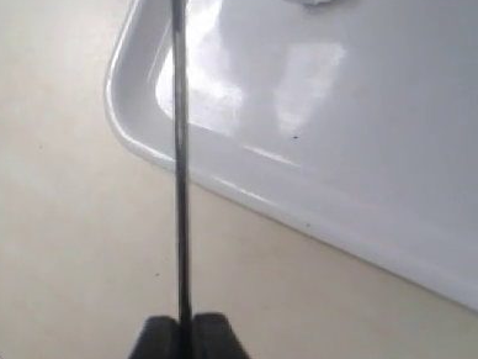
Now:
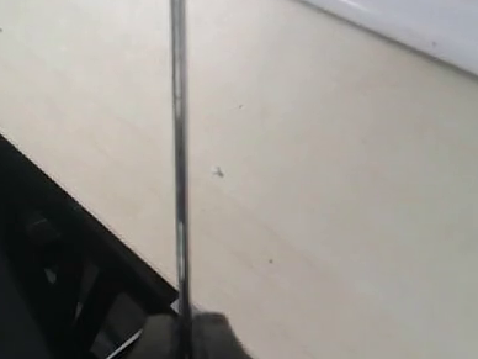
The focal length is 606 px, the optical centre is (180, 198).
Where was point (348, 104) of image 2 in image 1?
[247, 273]
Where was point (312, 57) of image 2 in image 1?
[214, 232]
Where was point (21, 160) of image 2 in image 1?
out of view
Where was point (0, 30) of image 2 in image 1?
out of view
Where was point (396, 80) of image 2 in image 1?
[283, 253]
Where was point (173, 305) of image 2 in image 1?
out of view
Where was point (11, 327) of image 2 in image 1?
out of view
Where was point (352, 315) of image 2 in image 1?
out of view
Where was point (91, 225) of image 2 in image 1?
out of view
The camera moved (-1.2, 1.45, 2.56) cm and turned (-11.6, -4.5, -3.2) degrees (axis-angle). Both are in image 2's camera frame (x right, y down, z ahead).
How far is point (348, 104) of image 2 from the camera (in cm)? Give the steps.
Same point in image 1: (247, 273)
Lens distortion: small
Corrected for the turn = (247, 273) rotated by (11.6, 4.5, 3.2) degrees = (294, 155)
Shift in x = 294 − 348 = -54 px
Pixels from centre = 294 − 180 = 114 px
Depth = (focal length × move right − pixels from centre × move ahead) ÷ shift = (606 × (-1.2) − 114 × 2.56) ÷ (-54) = (-727.2 − 291.84) ÷ (-54) = -1019.04 ÷ (-54) = 18.9 cm
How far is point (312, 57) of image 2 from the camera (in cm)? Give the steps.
Same point in image 1: (214, 232)
Lens distortion: small
Corrected for the turn = (214, 232) rotated by (11.6, 4.5, 3.2) degrees = (264, 112)
Shift in y = 112 − 57 = 55 px
Pixels from centre = 112 − 198 = -86 px
Depth = (focal length × move down − pixels from centre × move ahead) ÷ shift = (606 × 1.45 − (-86) × 2.56) ÷ 55 = (878.7 − (-220.16)) ÷ 55 = 1098.86 ÷ 55 = 20.0 cm
